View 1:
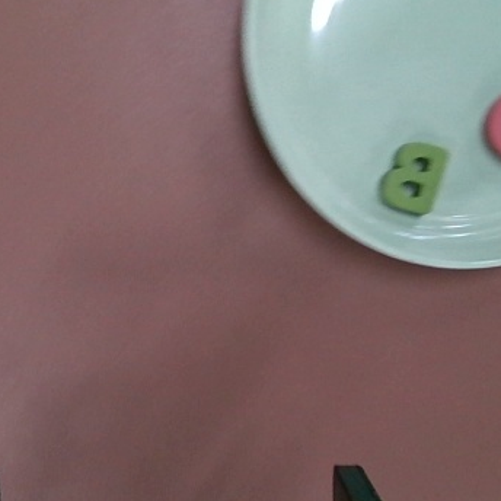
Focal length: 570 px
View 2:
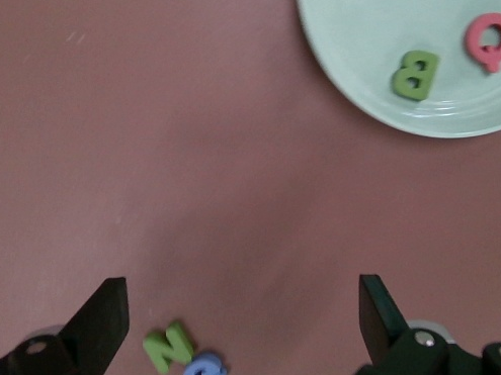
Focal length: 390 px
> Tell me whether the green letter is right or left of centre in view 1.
right
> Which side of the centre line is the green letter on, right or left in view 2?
right
